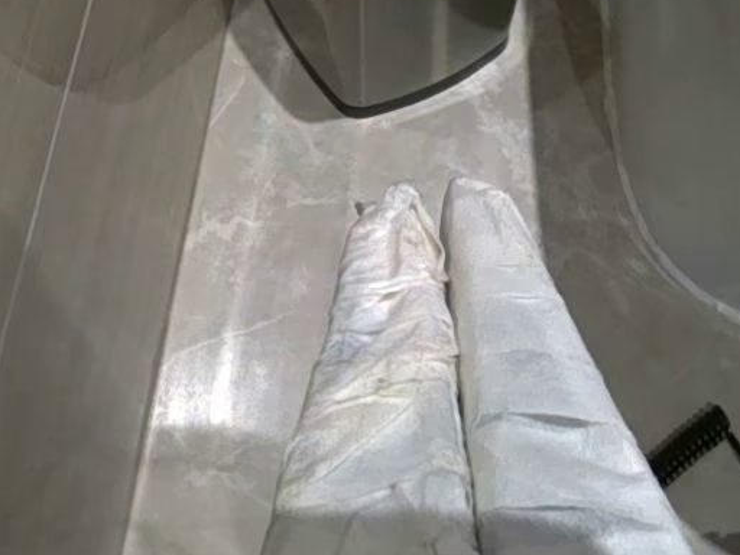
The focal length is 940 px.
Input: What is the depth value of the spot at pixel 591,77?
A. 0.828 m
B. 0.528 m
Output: A
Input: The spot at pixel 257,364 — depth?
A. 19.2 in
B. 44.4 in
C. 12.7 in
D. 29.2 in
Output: D
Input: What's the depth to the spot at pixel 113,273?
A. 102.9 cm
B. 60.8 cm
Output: B
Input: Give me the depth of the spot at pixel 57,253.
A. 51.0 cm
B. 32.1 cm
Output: A
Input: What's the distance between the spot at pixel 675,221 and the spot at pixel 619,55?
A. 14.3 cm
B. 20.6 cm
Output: A
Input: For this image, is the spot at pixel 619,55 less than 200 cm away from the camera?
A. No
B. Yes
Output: B
